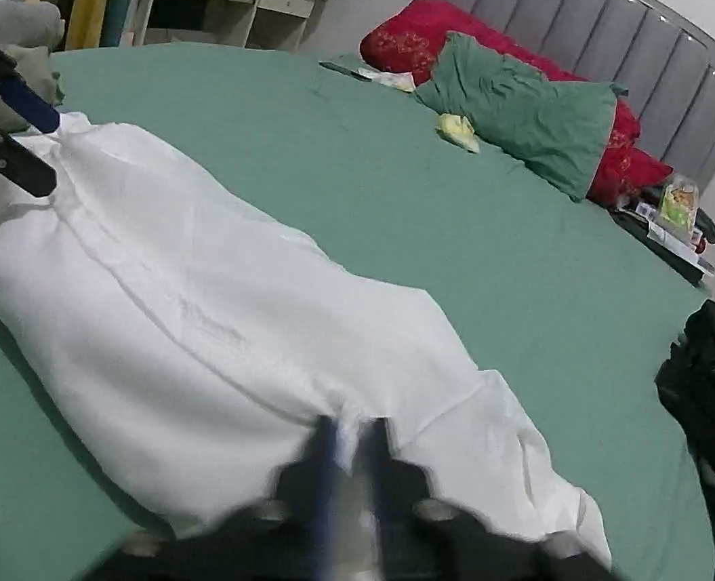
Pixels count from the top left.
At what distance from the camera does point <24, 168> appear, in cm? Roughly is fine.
The camera is 15 centimeters from point <24, 168>.
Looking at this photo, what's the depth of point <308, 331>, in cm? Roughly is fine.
15 centimeters, roughly.
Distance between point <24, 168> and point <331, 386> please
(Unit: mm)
Somewhere around 177 millimeters.
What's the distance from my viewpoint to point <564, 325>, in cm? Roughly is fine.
That's 41 centimeters.
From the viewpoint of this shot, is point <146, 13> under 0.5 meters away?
No
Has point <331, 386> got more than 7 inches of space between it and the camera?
No
